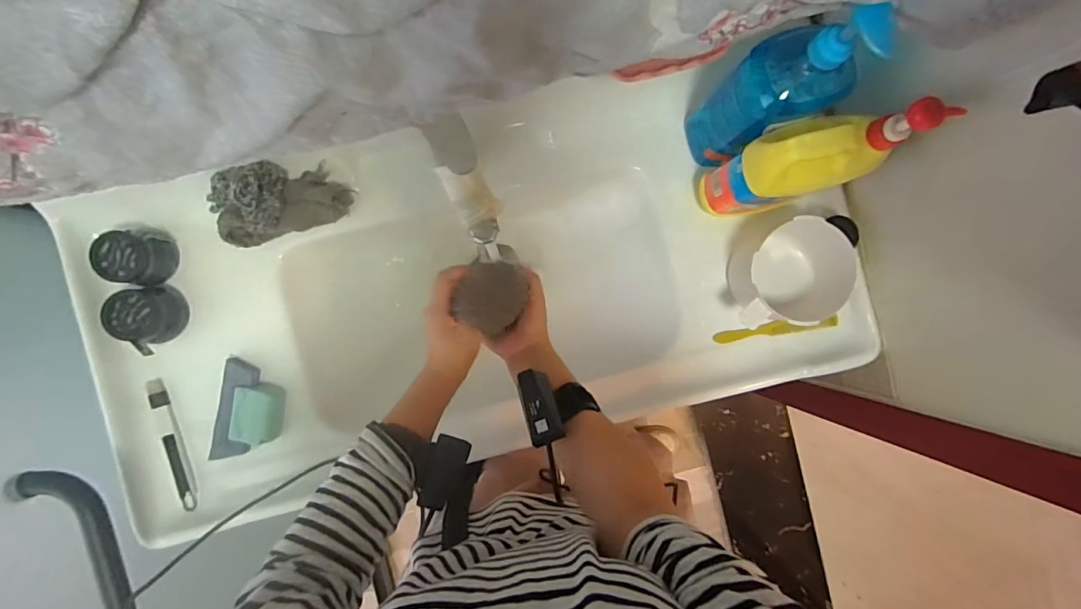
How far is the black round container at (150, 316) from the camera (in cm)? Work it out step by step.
Opposite edges: (99, 319), (189, 319)
Real size ~ 11.6 cm
Apparent size = 189 - 99 = 90 px
Focal length ~ 480 px
Distance = focal length * real size / apparent size = 480 * 11.6 / 90 = 61.9 cm
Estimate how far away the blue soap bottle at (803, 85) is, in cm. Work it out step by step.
Opposite edges: (685, 130), (895, 26)
Real size ~ 26.1 cm
Apparent size = sqrt((895 - 685)**2 + (130 - 26)**2) = 234 px
Distance = focal length * real size / apparent size = 480 * 26.1 / 234 = 53.5 cm
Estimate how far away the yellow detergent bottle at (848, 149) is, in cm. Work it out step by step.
Opposite edges: (697, 199), (967, 110)
Real size ~ 32.1 cm
Apparent size = sqrt((967 - 697)**2 + (199 - 110)**2) = 284 px
Distance = focal length * real size / apparent size = 480 * 32.1 / 284 = 54.3 cm
